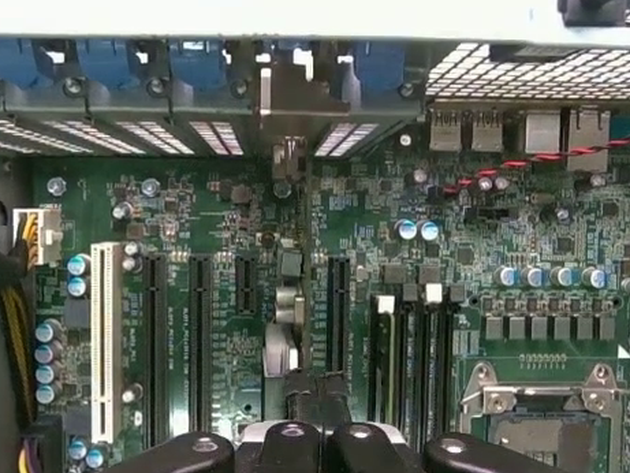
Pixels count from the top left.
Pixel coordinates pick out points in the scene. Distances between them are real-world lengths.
### I'd like to know the distance between the spot at (412, 174) and the spot at (75, 181).
15.0 cm

### Report the point-to-point distance between the spot at (495, 215) and the slot covers at pixel (142, 67).
16.6 cm

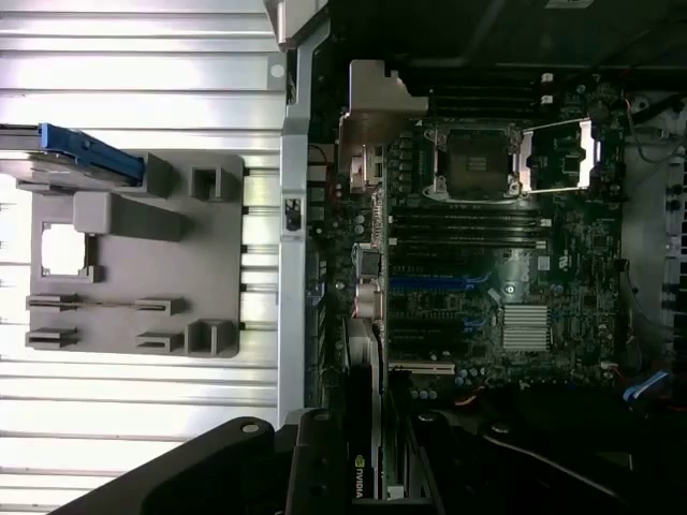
### I'd like to know the distance between the dark green circuit board at pixel (557, 279) and the slim black expansion card at pixel (363, 429).
34.3 cm

### Report the point-to-point distance between the spot at (338, 280) and the spot at (564, 89).
28.7 cm

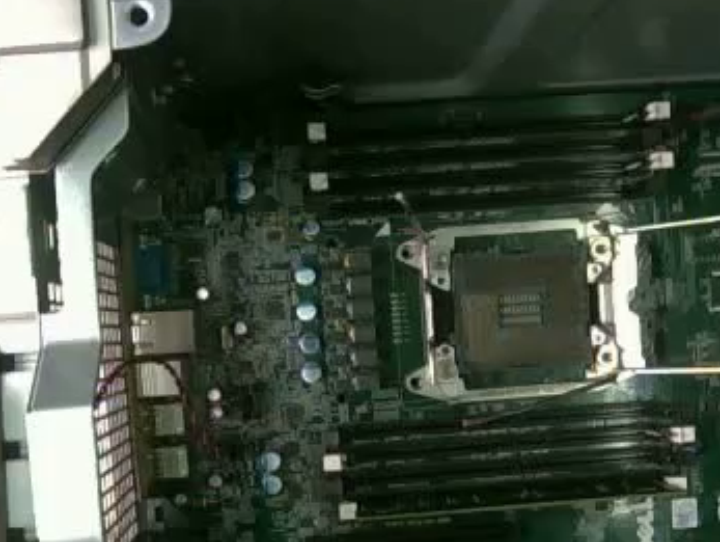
### I'd like to know the distance between the CPU socket at pixel (521, 306) and the spot at (333, 202).
9.3 cm

### Report the point-to-point distance between the spot at (183, 15) and the motherboard at pixel (279, 366).
16.8 cm

